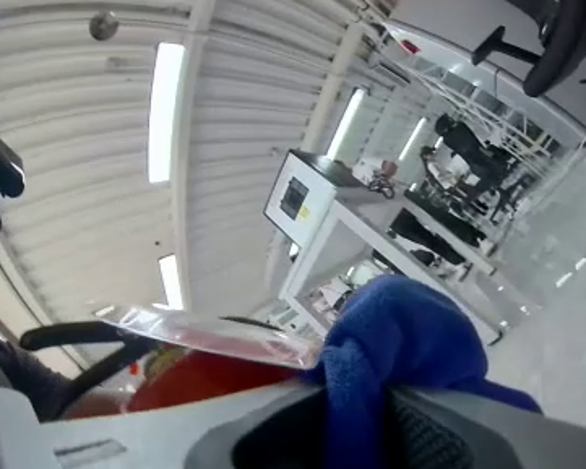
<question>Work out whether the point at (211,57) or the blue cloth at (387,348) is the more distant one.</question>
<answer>The point at (211,57) is more distant.</answer>
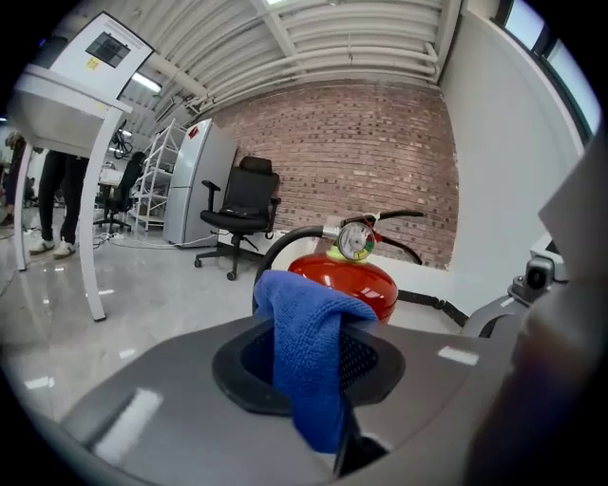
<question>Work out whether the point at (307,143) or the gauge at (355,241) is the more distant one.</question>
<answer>The point at (307,143) is more distant.</answer>
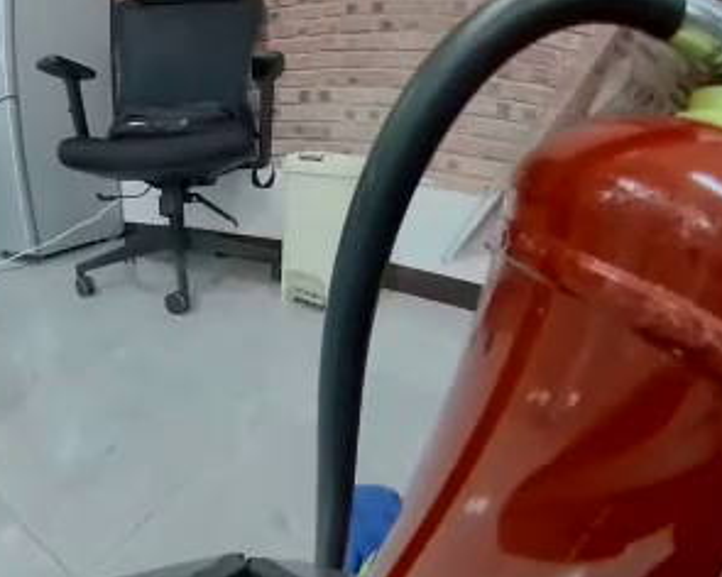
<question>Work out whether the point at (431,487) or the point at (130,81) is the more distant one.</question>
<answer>The point at (130,81) is more distant.</answer>
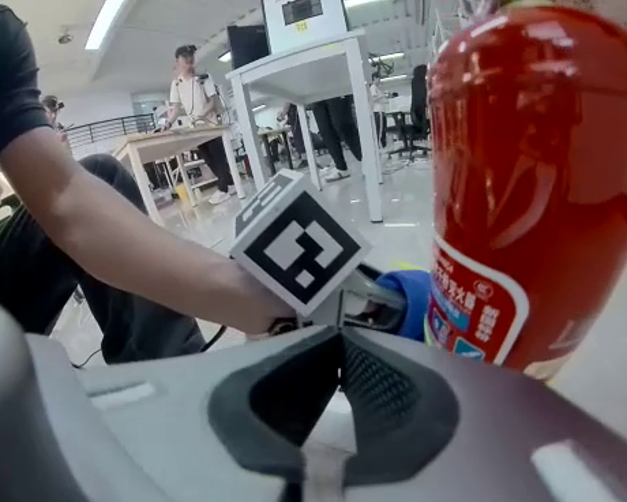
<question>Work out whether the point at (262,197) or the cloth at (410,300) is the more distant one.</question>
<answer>The cloth at (410,300) is more distant.</answer>
